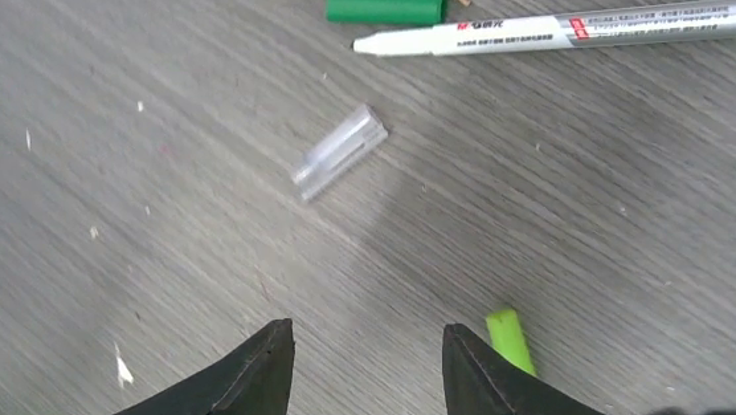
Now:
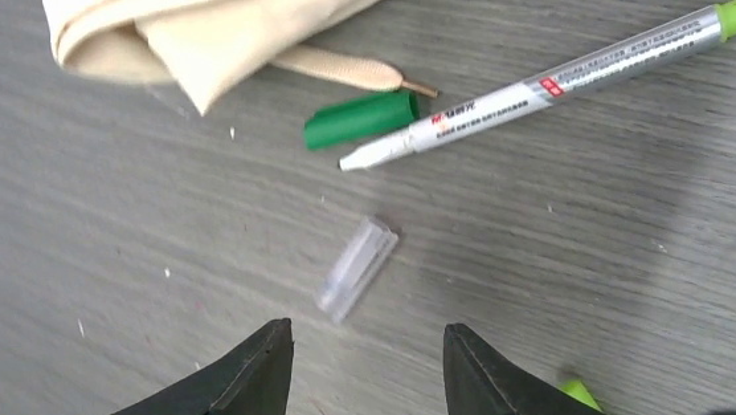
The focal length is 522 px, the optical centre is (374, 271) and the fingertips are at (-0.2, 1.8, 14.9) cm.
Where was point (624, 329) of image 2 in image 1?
[566, 275]
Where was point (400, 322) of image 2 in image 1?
[365, 217]
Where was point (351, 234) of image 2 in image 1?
[342, 118]
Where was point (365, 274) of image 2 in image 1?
[344, 161]
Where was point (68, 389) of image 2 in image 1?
out of view
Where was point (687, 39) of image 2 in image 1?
[713, 21]
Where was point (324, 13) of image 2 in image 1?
out of view
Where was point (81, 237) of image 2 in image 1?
[52, 43]
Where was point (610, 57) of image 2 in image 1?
[641, 17]
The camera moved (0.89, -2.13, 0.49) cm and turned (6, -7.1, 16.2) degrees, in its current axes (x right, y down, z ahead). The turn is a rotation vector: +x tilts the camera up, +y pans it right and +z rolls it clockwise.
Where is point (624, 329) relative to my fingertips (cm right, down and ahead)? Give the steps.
Same point in image 1: (566, 275)
Lens distortion: small
With the camera's turn undone = (566, 275) rotated by (-6, 7.1, -16.2) degrees = (644, 265)
Shift in y = 265 - 329 = -64 px
Pixels from centre = 265 - 271 = -6 px
Depth = (focal length × move down - pixels from centre × move ahead) / shift = (522 × (-2.13) - (-6) × 0.49) / (-64) = (-1111.86 - (-2.94)) / (-64) = -1108.92 / (-64) = 17.3 cm
Right of the camera = (x - centre x) × depth / focal length = (624 - 374) × 17.3 / 522 = 8.3 cm
Down from the camera = (y - centre y) × depth / focal length = (329 - 271) × 17.3 / 522 = 1.9 cm
From the fingertips = (right, down, depth) - fingertips = (8.3, 1.9, 17.3) - (-0.2, 1.8, 14.9) = (8.5, 0.1, 2.4) cm
Would the fingertips close on that exact spot? no
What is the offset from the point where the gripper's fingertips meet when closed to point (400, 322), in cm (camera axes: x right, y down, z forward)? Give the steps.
Same point in image 1: (365, 217)
Lens distortion: small
With the camera's turn undone = (365, 217) rotated by (-6, 7.1, -16.2) degrees = (422, 267)
Shift in y = 267 - 322 = -55 px
Pixels from centre = 267 - 271 = -4 px
Depth = (focal length × move down - pixels from centre × move ahead) / shift = (522 × (-2.13) - (-4) × 0.49) / (-55) = (-1111.86 - (-1.96)) / (-55) = -1109.9 / (-55) = 20.2 cm
Right of the camera = (x - centre x) × depth / focal length = (400 - 374) × 20.2 / 522 = 1.0 cm
Down from the camera = (y - centre y) × depth / focal length = (322 - 271) × 20.2 / 522 = 2.0 cm
From the fingertips = (right, down, depth) - fingertips = (1.0, 2.0, 20.2) - (-0.2, 1.8, 14.9) = (1.2, 0.2, 5.3) cm
Would the fingertips close on that exact spot? no
